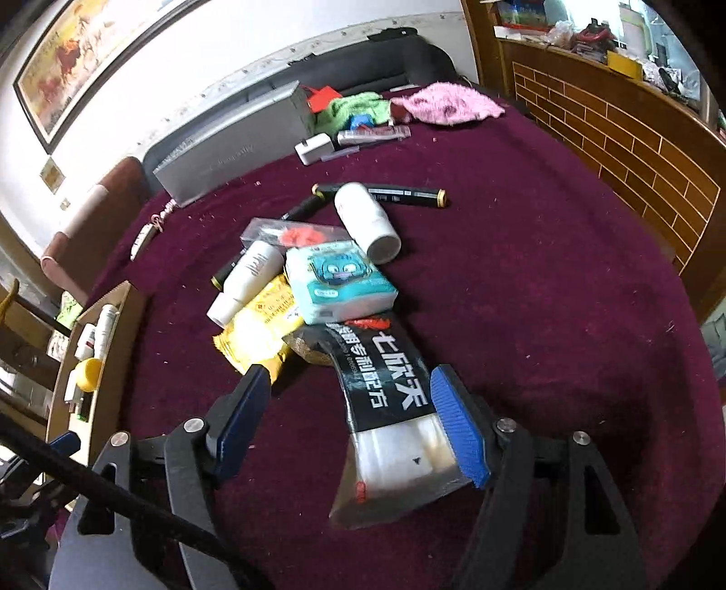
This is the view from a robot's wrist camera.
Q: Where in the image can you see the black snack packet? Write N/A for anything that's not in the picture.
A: (x=386, y=376)
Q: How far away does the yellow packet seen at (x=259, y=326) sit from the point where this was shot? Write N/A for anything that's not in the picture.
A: 181 millimeters.
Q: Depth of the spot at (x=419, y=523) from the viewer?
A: Approximately 108 millimeters.
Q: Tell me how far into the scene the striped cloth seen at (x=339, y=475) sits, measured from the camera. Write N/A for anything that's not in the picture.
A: N/A
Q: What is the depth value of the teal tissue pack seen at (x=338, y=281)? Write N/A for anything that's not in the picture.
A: The camera is 173 millimeters from the teal tissue pack seen at (x=338, y=281).
